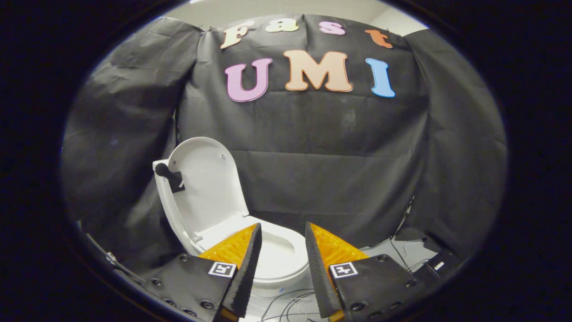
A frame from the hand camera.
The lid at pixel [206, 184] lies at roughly 21.4 inches from the camera.
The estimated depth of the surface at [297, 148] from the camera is 31.5 inches.
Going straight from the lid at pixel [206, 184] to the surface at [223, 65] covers 33.6 inches.
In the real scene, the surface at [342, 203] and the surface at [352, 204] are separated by 2.3 inches, point to point.
